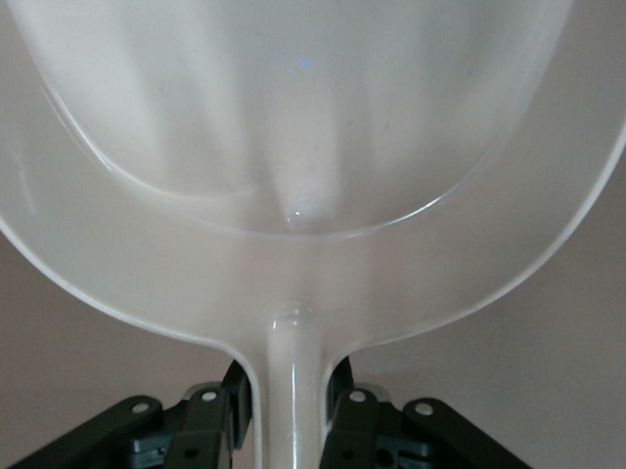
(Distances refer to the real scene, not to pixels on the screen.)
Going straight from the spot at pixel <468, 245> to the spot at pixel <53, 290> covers 0.207 m.
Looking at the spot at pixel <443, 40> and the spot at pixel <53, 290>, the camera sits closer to the spot at pixel <443, 40>.
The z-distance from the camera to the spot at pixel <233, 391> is 0.125 m.
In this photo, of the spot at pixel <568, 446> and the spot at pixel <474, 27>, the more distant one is the spot at pixel <568, 446>.
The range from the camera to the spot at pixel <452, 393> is 0.235 m.
